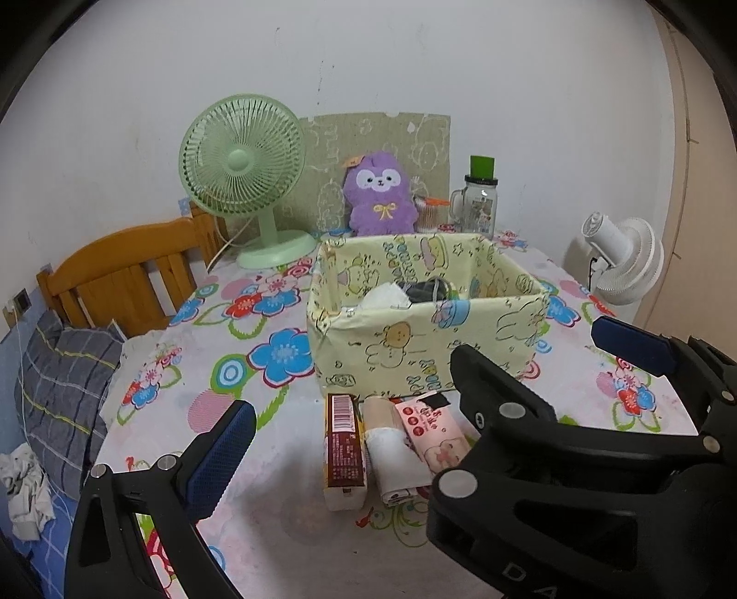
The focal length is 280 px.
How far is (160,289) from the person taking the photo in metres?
0.664

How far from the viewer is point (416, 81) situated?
464 millimetres

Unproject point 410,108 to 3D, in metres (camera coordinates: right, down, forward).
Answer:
(0.089, -0.483, 0.506)

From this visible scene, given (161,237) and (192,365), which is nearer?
(192,365)

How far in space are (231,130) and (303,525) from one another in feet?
1.624

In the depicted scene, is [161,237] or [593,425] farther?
[161,237]

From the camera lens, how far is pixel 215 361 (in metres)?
0.296

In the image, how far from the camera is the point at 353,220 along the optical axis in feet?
1.775

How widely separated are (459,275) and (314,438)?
0.824 ft

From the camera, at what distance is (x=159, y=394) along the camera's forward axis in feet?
0.829

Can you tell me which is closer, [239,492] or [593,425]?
[239,492]

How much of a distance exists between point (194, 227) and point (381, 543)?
706 mm

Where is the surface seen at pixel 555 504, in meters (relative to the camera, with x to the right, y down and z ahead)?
(0.037, 0.036, 0.039)

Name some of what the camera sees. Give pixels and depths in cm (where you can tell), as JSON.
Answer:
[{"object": "wooden headboard", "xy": [124, 271]}, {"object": "green desk fan", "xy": [244, 161], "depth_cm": 34.9}, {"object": "beige-and-white rolled cloth", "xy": [391, 454], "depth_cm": 18.7}, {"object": "pink tissue pack", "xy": [432, 437], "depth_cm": 20.2}, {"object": "pale yellow cartoon-print fabric box", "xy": [428, 350], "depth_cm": 21.2}, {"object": "glass jar", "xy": [478, 203]}]

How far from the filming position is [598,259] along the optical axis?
1.974ft

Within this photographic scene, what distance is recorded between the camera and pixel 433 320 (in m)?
0.195

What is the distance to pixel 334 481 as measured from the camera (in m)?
0.141

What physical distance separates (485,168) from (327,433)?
0.552 meters
